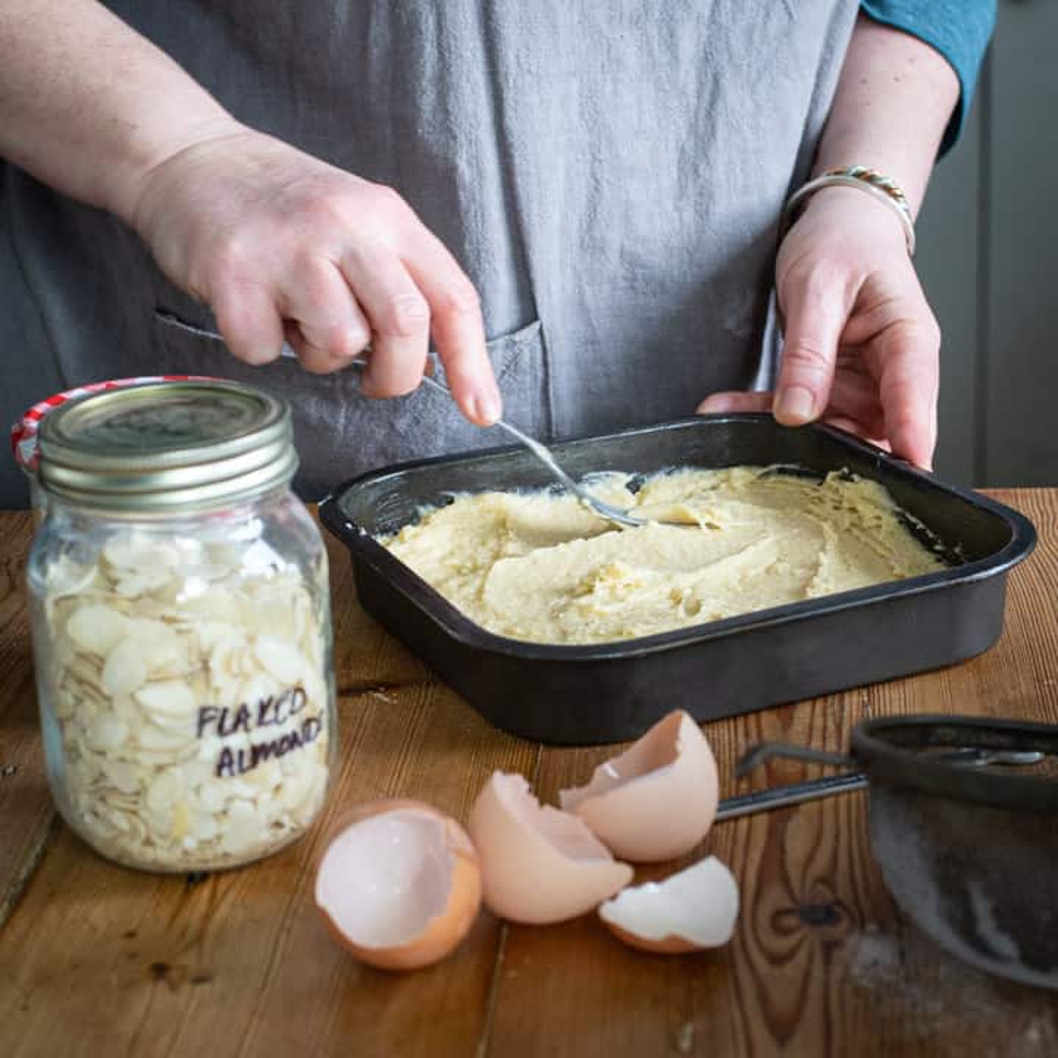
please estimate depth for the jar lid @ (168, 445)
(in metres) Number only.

0.613

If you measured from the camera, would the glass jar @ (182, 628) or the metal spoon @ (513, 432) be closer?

glass jar

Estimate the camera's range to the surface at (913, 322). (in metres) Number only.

0.888

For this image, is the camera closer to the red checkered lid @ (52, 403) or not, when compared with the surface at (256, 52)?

yes

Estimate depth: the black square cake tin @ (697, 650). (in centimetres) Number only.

70.7

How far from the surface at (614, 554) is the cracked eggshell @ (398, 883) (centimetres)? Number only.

23.9

